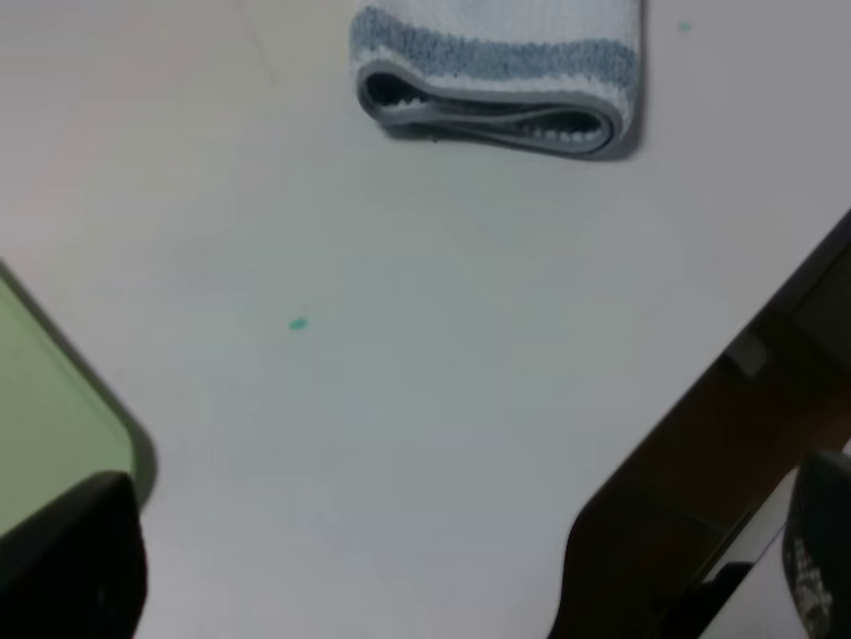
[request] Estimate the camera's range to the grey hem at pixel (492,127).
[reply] ~0.469 m
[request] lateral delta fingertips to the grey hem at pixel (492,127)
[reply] Right by 0.034 m
